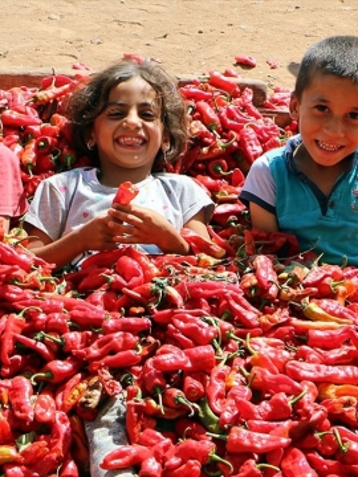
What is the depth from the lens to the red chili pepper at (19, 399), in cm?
351.6
